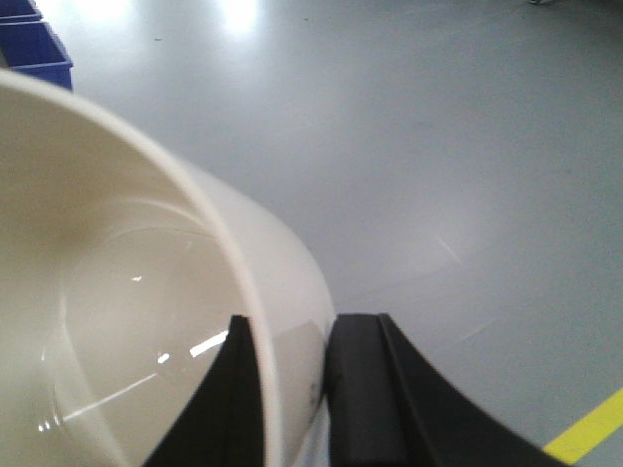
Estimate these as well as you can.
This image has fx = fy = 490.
Operator: Give the 3D distance separating the spot at pixel column 436, row 108 and the bin at column 111, row 293. Give it in cm. Just the number.
Robot: 182
Operator: I'd like to know which is nearer the camera: the bin at column 111, row 293 or the spot at pixel column 486, row 268.
Robot: bin at column 111, row 293
Operator: Is the gap between the camera and the spot at pixel column 436, row 108 smaller than 100 cm? Answer yes or no.
Robot: no
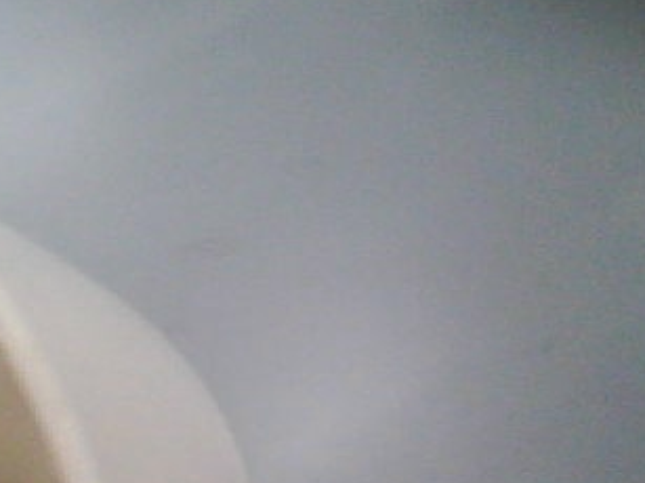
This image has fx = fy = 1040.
Operator: Give the 3D distance separating the grey floor at column 538, row 215 and the spot at pixel column 158, row 40. Give it in cm. Just the number.
Robot: 75
Operator: I'd like to know which is nearer the camera: the grey floor at column 538, row 215 or the spot at pixel column 288, row 19.
Robot: grey floor at column 538, row 215
Operator: Is the gap between the camera and the spot at pixel column 204, row 30 smaller than 100 cm? Answer yes or no.
Robot: no
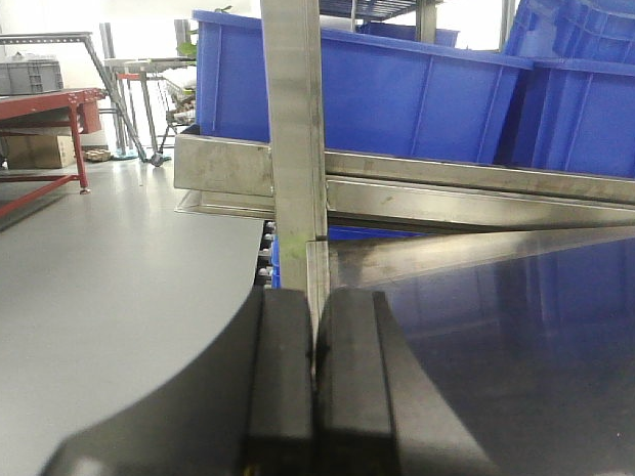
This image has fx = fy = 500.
Operator: Give the 3D distance separating the spot at pixel column 179, row 207 and the spot at pixel column 256, row 41. Give it in cm. Just the number.
Robot: 24
Operator: I'd like to know which is nearer the camera: the spot at pixel column 485, row 426 or the spot at pixel column 550, row 236.
Robot: spot at pixel column 485, row 426
Operator: Is the gap between the camera and the spot at pixel column 127, row 343 smaller than 80 cm? Answer yes or no.
Robot: no
